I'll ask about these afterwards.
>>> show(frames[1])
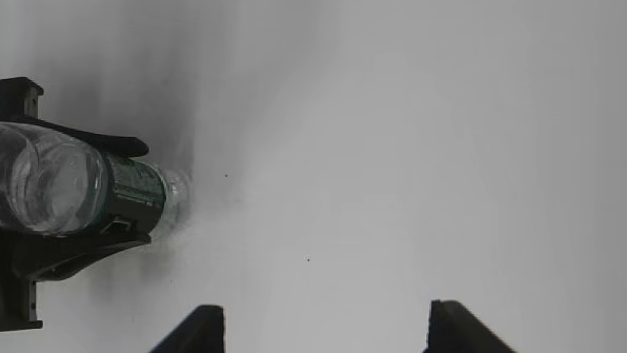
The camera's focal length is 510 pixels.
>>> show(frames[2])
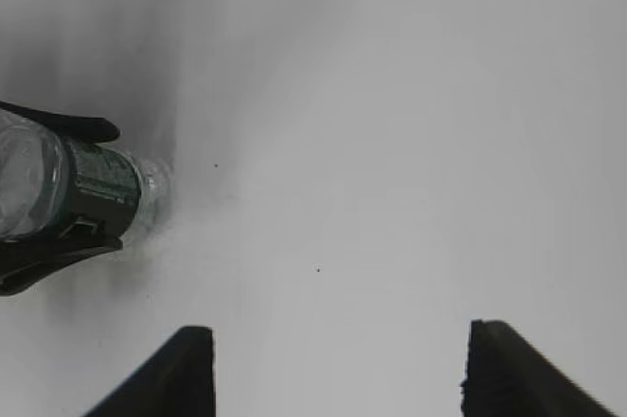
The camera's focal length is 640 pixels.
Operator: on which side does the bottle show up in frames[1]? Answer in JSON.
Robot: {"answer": "left"}
